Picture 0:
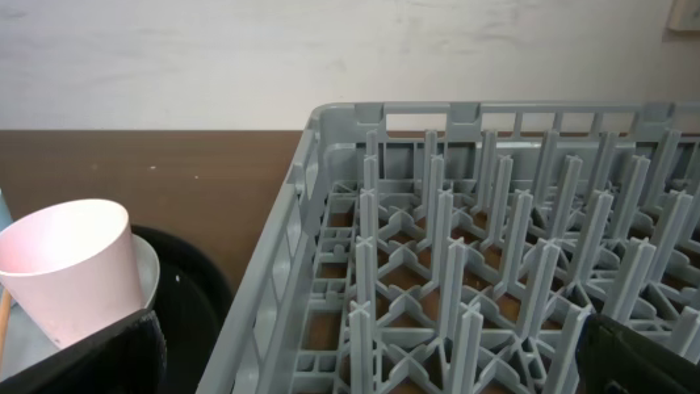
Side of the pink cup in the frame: left.
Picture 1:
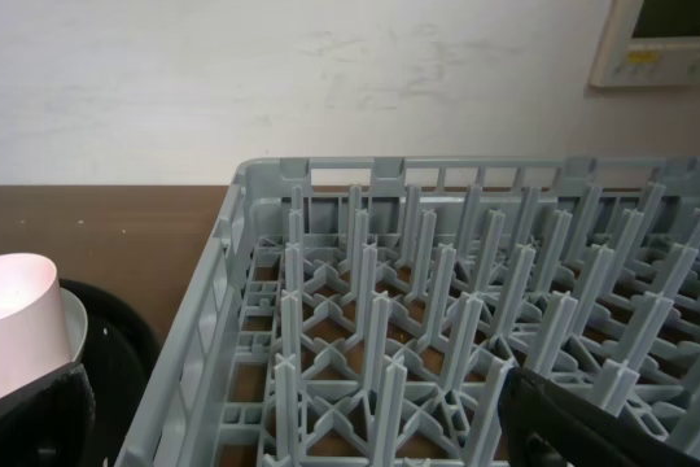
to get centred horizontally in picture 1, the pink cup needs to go right.
